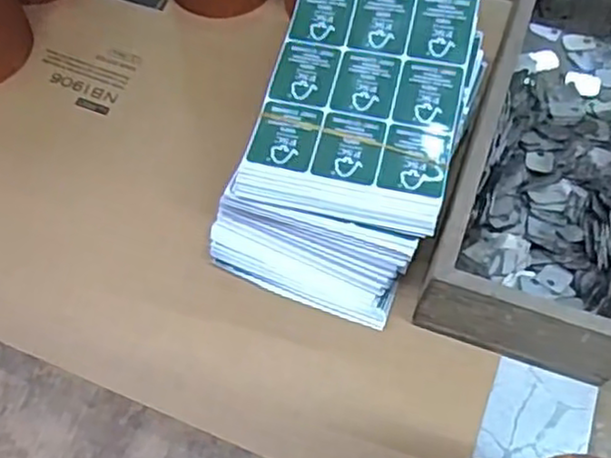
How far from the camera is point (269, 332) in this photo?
385 mm

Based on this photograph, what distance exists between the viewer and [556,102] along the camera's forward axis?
16.92 inches

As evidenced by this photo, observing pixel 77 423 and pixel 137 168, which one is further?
pixel 137 168

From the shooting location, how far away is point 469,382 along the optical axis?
1.197 feet

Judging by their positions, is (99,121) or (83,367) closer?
(83,367)

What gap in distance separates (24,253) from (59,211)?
0.033 meters

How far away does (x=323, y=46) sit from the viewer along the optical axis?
15.82 inches

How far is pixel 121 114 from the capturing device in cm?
45.3

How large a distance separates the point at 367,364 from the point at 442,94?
15.1cm

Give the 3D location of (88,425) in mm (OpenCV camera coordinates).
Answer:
(-116, 105, 366)

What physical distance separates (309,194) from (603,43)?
24.1 cm

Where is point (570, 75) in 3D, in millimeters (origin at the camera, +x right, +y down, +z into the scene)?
(166, -96, 446)

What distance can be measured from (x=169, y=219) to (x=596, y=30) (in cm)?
30.6

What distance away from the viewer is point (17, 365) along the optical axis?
38.1 centimetres

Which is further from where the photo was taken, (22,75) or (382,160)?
(22,75)

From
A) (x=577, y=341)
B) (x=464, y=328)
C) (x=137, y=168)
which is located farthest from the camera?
(x=137, y=168)

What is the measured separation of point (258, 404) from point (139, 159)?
0.172 meters

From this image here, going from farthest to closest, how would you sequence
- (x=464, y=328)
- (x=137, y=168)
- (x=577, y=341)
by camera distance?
(x=137, y=168), (x=464, y=328), (x=577, y=341)

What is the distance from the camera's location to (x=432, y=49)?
1.298 ft

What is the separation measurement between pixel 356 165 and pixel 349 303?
7.5 centimetres

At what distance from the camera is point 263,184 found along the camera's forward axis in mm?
361

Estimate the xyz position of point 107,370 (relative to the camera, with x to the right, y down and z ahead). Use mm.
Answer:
(-109, 78, 378)

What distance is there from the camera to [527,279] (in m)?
0.359
